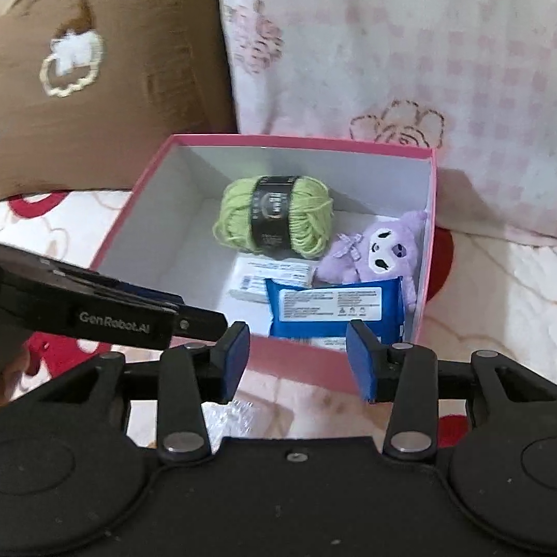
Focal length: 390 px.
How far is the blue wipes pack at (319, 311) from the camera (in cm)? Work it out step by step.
Real span: about 12.0 cm
Edges: (271, 312), (404, 310)
Span in the image = sqrt((404 - 271)^2 + (312 - 310)^2) = 133 px
Distance = focal length * real span / span in the image = 390 * 12.0 / 133 = 35.2 cm
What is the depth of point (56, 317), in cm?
12.4
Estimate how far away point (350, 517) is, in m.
0.042
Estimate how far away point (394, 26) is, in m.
0.282
